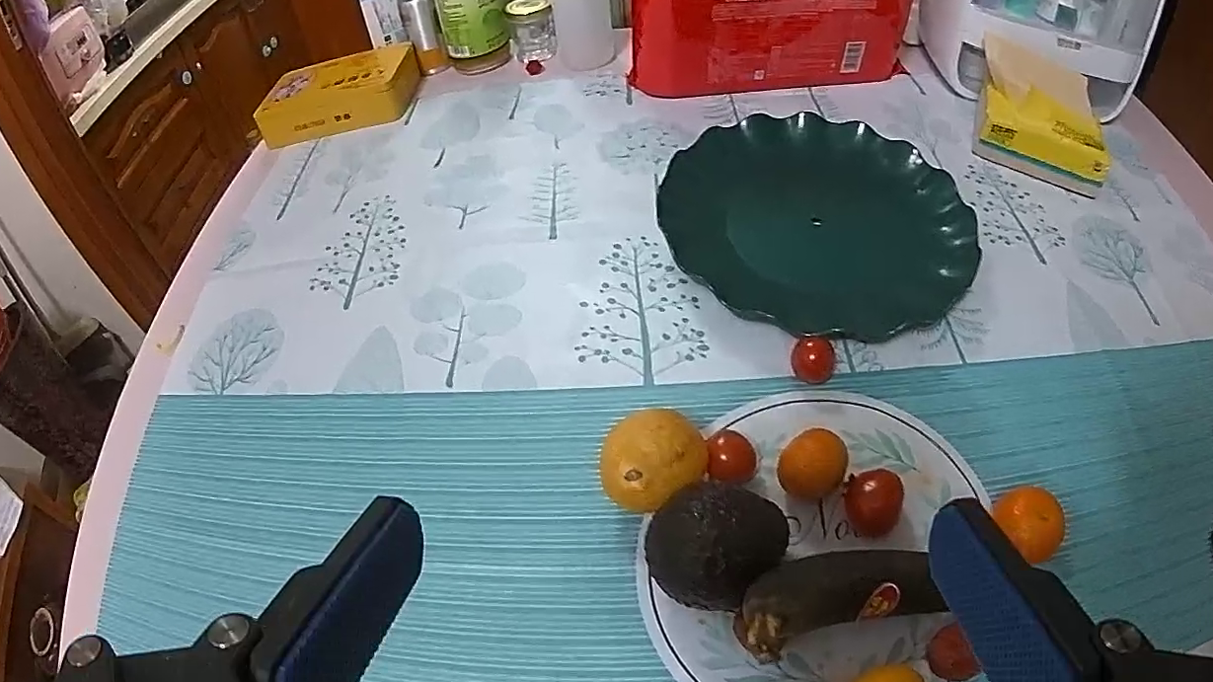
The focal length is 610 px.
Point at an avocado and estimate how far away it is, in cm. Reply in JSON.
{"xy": [713, 537], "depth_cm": 25.3}
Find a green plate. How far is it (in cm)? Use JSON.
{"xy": [817, 226], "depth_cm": 43.8}
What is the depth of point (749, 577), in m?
0.252
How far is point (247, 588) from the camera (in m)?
0.281
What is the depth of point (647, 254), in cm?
43.5
